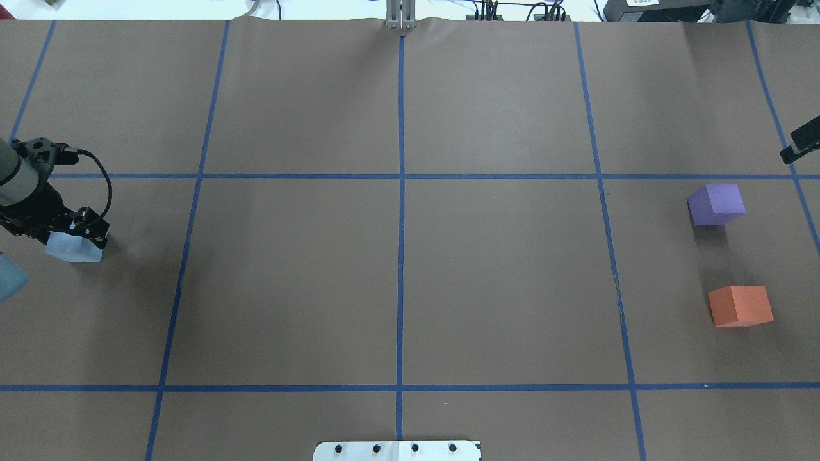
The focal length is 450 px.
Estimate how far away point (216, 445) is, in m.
0.722
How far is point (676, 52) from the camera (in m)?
1.024
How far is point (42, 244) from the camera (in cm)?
78.2
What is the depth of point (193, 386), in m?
0.758
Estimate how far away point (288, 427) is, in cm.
73.6
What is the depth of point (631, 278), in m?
0.830
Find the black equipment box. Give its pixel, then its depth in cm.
(761, 11), 114.9 cm
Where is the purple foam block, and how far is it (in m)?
(715, 204), 0.818 m
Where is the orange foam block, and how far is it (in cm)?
(731, 306), 76.4 cm
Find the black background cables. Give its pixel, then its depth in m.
(489, 8), 1.131 m
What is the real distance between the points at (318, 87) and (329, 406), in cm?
65.0
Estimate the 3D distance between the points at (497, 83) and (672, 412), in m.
0.715
